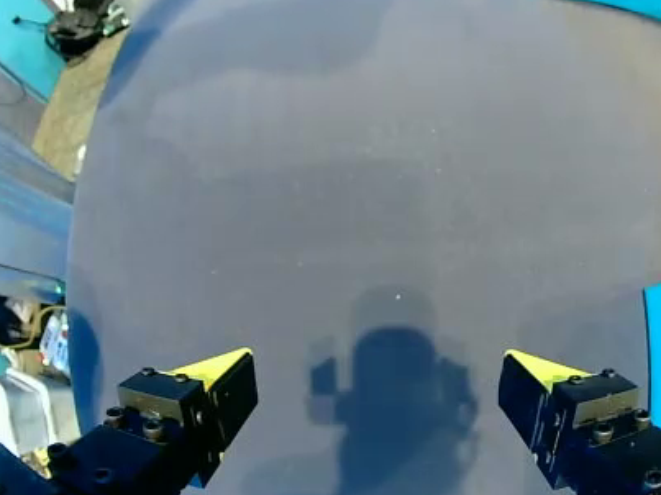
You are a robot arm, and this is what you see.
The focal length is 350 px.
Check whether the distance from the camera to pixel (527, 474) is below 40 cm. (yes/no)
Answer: yes
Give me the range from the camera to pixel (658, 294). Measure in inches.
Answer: Depth: 8.7 in.
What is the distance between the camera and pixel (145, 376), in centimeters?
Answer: I'd say 8.2 cm.
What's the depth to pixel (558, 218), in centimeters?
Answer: Maybe 26.0 cm.
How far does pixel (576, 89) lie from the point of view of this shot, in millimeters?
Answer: That's 279 mm.
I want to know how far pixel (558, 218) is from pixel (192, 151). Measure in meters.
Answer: They're about 0.370 m apart.
